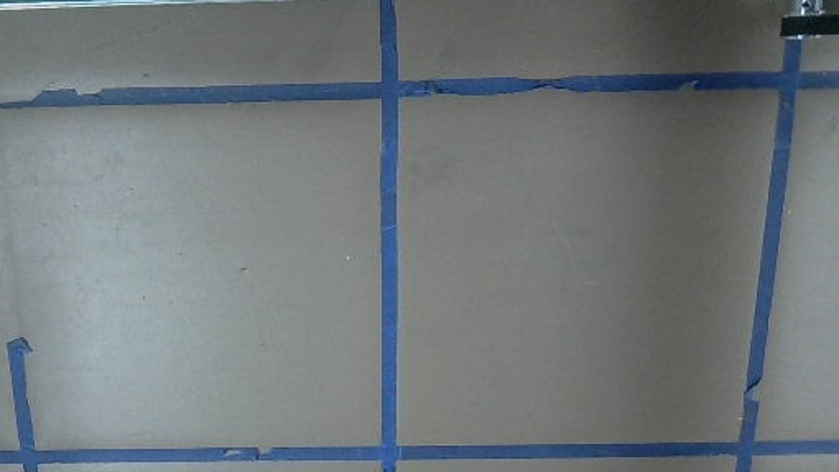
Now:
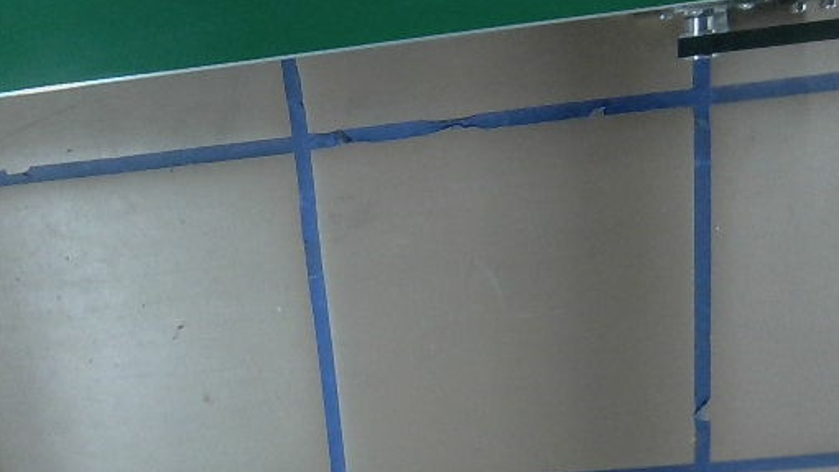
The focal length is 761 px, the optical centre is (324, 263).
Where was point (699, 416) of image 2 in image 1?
[750, 396]
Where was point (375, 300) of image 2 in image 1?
[446, 256]
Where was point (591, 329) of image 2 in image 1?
[656, 302]
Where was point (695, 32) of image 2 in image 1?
[800, 11]
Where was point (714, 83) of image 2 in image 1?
[804, 67]
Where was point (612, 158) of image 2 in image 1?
[698, 133]
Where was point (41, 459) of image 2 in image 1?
[80, 397]
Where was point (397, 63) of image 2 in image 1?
[497, 15]
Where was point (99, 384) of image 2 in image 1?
[150, 322]
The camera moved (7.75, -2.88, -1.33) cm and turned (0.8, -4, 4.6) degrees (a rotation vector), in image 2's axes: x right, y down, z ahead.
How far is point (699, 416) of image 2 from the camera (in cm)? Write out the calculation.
Same point in image 1: (750, 396)
Lens distortion: small
With the camera's turn undone = (750, 396) rotated by (-0.8, 4, -4.6) degrees = (834, 375)
Shift in x = 834 - 699 = 135 px
Pixels from centre = 834 - 324 = 510 px
Depth = (focal length × move right - pixels from centre × move ahead) / shift = (761 × 7.75 - 510 × (-1.33)) / 135 = (5897.75 - (-678.3)) / 135 = 6576.05 / 135 = 48.7 cm
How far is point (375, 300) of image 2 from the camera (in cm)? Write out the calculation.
Same point in image 1: (446, 256)
Lens distortion: small
With the camera's turn undone = (446, 256) rotated by (-0.8, 4, -4.6) degrees = (501, 255)
Shift in x = 501 - 375 = 126 px
Pixels from centre = 501 - 324 = 177 px
Depth = (focal length × move right - pixels from centre × move ahead) / shift = (761 × 7.75 - 177 × (-1.33)) / 126 = (5897.75 - (-235.41)) / 126 = 6133.16 / 126 = 48.7 cm
